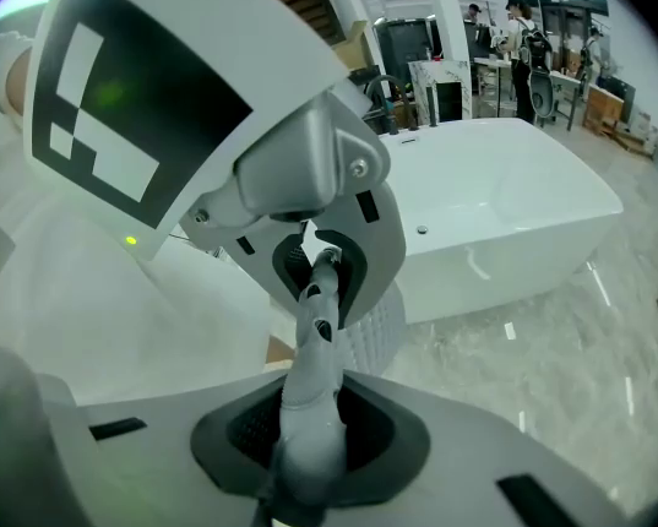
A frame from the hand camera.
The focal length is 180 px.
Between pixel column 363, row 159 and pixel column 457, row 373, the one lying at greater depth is pixel column 457, row 373.
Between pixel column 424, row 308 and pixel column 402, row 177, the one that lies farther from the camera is pixel column 402, row 177.
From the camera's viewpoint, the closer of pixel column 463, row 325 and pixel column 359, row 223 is pixel column 359, row 223.
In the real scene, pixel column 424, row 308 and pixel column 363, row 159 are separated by seven hundred sixty-nine millimetres, point to point.
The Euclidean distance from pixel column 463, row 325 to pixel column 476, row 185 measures seven hundred twenty-six millimetres.
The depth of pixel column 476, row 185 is eight hundred twenty-one millimetres.
